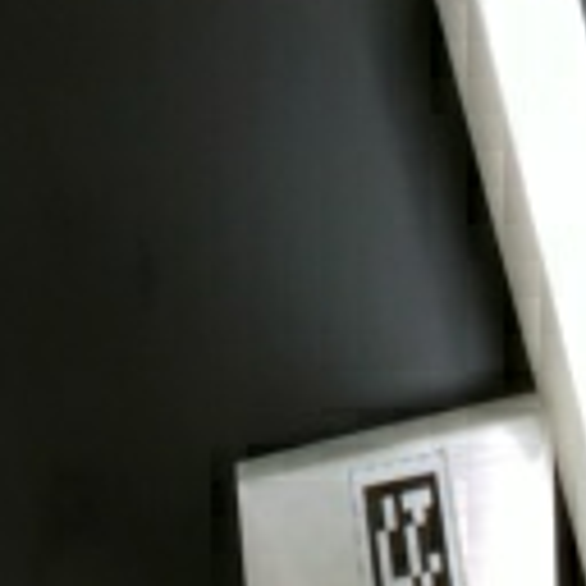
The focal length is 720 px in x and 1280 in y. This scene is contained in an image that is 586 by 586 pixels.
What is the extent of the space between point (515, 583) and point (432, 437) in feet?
0.099

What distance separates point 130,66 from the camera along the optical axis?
18.7cm

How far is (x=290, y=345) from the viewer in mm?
200

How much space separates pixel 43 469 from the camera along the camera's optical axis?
0.196 meters

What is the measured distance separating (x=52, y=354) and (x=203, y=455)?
0.044m

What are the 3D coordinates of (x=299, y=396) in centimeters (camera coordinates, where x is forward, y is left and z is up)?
(20.2, -0.2, -1.6)

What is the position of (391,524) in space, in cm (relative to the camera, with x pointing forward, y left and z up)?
(19.3, -2.6, -3.5)

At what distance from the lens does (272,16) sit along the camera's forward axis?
190mm

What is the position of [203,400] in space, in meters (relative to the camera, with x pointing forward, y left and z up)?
(0.199, 0.025, -0.017)

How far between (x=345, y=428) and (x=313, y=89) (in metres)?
0.054

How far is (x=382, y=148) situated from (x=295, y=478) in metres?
0.055

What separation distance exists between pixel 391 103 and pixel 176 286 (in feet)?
0.209

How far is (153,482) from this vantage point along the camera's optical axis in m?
0.200

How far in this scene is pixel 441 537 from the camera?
0.627ft

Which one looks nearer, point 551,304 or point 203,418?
point 551,304

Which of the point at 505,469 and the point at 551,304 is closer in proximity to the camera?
the point at 551,304

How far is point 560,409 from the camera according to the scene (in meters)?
0.189

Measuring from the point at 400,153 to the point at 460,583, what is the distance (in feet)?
0.215

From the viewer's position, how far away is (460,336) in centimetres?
20.4

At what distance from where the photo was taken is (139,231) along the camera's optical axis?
0.192 m
